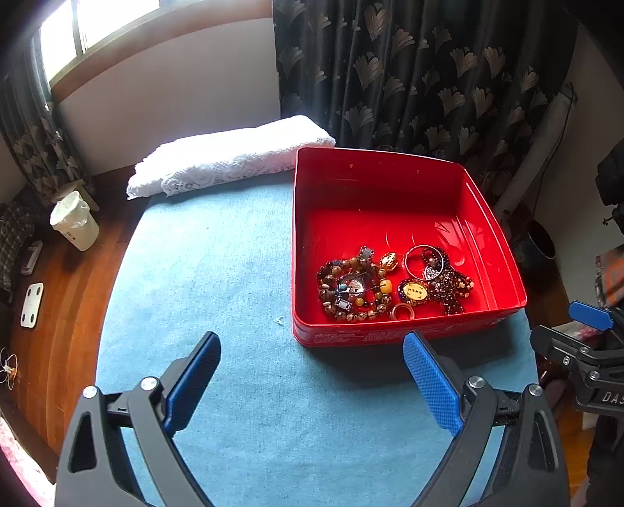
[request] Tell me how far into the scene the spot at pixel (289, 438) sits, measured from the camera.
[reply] The depth is 17.5 cm.
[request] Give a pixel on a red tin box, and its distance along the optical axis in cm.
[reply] (390, 187), 33.4 cm
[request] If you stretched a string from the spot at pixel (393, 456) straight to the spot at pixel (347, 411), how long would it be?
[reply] Straight line: 7.0 cm.
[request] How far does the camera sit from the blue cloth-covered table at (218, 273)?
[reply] The camera is 26.0 cm from the blue cloth-covered table at (218, 273).
